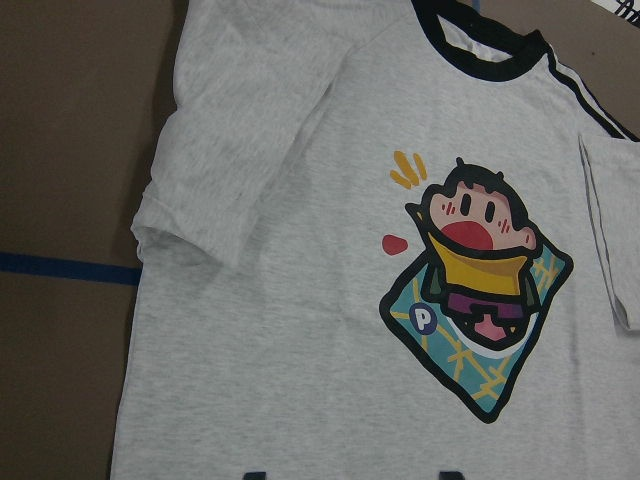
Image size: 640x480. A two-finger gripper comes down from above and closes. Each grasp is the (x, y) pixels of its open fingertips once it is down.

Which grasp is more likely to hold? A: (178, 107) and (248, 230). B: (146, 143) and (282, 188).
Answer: B

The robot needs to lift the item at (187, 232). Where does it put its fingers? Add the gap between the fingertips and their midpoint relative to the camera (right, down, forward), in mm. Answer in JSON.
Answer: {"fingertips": [[143, 139], [276, 196]], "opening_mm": 89, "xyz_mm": [-68, -47, 298]}

